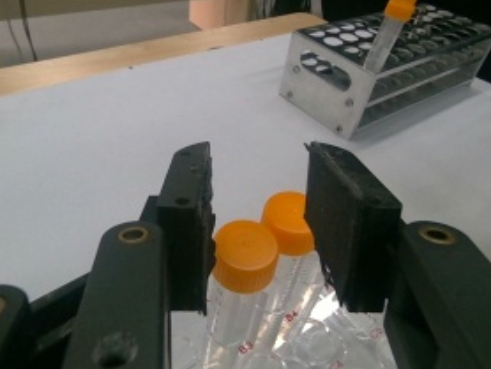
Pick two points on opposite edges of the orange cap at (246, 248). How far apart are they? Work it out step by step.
Real size ≈ 2.2 cm
Edges: (242, 292), (249, 220)
Size in the image = sqrt((249 - 242)^2 + (292 - 220)^2) = 72 px
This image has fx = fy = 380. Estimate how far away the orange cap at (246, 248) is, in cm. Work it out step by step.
Distance from the camera = focal length * real size / size in the image = 380 * 2.2 / 72 = 11.6 cm
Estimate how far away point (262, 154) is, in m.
0.348
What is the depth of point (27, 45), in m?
1.517
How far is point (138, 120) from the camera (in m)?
0.371
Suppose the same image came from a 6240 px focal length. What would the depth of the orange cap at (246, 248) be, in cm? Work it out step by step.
Distance from the camera = focal length * real size / size in the image = 6240 * 2.2 / 72 = 190.7 cm
